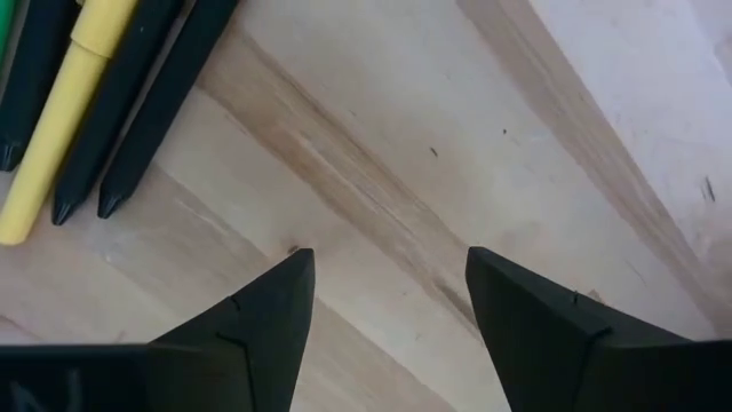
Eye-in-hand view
- Up or down, going by the wrist camera, to point the end effector at the yellow pen at (63, 120)? Tell me briefly.
- Needs to go up.
- How far is the yellow pen at (63, 120) laterally from where the fingertips are? Roughly is fine. Tell me briefly.
- 11 cm left, approximately.
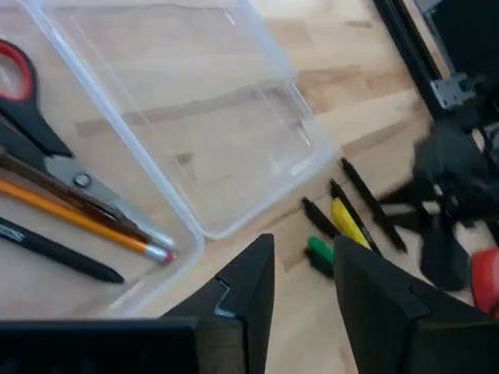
- Up or down, going by the wrist camera, to point the end effector at the scissors at (16, 110)? Tell me briefly.
- Needs to go up.
- How far is the scissors at (16, 110) laterally from where the fingertips are? Roughly is fine. Tell me briefly.
- 17 cm left, approximately.
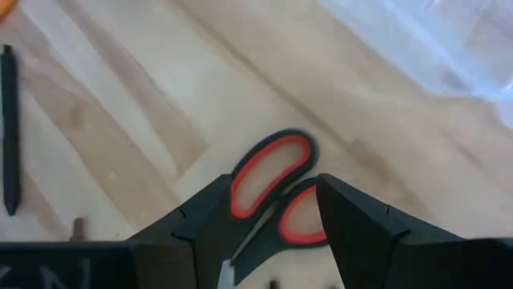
- Up or down, going by the wrist camera, to point the end effector at the red-handled scissors at (276, 189)? Tell me briefly.
- Needs to go down.
